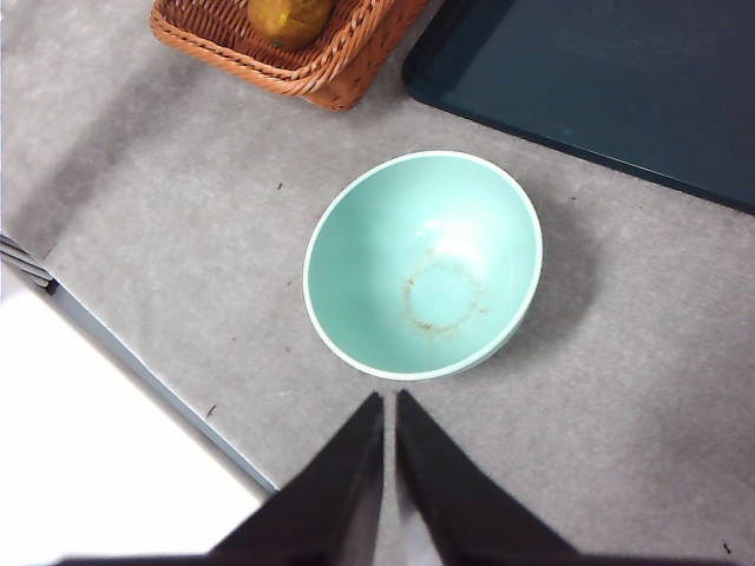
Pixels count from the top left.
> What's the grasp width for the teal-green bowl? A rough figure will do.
12 centimetres
